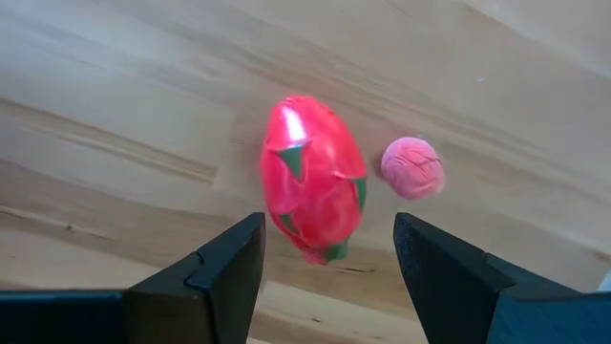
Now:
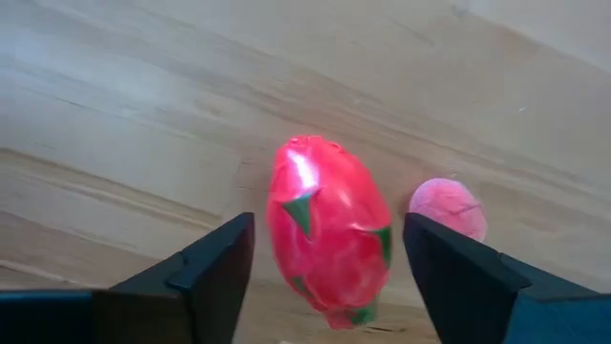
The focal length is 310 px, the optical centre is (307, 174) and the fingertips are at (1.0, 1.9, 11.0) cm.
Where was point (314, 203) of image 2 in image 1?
[305, 152]
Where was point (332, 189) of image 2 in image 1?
[320, 142]
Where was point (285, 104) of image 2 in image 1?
[277, 68]
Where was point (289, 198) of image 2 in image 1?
[283, 147]
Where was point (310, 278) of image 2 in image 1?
[296, 216]
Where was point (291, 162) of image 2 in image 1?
[286, 118]
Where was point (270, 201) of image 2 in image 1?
[266, 149]
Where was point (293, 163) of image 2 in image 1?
[287, 119]
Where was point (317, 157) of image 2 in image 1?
[308, 115]
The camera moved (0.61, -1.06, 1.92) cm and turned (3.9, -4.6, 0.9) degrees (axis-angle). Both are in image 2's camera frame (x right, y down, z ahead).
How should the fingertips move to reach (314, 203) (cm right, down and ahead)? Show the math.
Match in image 1: (305, 152)
Lens distortion: small
With the camera's turn undone = (305, 152) rotated by (-3.9, 4.6, -0.9) degrees = (330, 173)
Shift in y = 173 - 203 = -30 px
Pixels from centre = 173 - 174 = -1 px
Depth = (focal length * move down - pixels from centre * move ahead) / shift = (310 * (-1.06) - (-1) * 1.92) / (-30) = (-328.6 - (-1.92)) / (-30) = -326.68 / (-30) = 10.9 cm
Right of the camera = (x - centre x) * depth / focal length = (314 - 307) * 10.9 / 310 = 0.2 cm
Down from the camera = (y - centre y) * depth / focal length = (203 - 174) * 10.9 / 310 = 1.0 cm
Offset = (right, down, depth) - fingertips = (0.2, 1.0, 10.9) - (1.0, 1.9, 11.0) = (-0.8, -0.9, -0.1) cm
Between the fingers? yes
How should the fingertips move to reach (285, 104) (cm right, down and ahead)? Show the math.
Match in image 1: (277, 68)
Lens distortion: small
With the camera's turn undone = (277, 68) rotated by (-3.9, 4.6, -0.9) degrees = (301, 92)
Shift in x = 301 - 285 = 16 px
Pixels from centre = 301 - 307 = -6 px
Depth = (focal length * move right - pixels from centre * move ahead) / shift = (310 * 0.61 - (-6) * 1.92) / 16 = (189.1 - (-11.52)) / 16 = 200.62 / 16 = 12.5 cm
Right of the camera = (x - centre x) * depth / focal length = (285 - 307) * 12.5 / 310 = -0.9 cm
Down from the camera = (y - centre y) * depth / focal length = (104 - 174) * 12.5 / 310 = -2.8 cm
Offset = (right, down, depth) - fingertips = (-0.9, -2.8, 12.5) - (1.0, 1.9, 11.0) = (-1.9, -4.7, 1.5) cm
Between the fingers? no
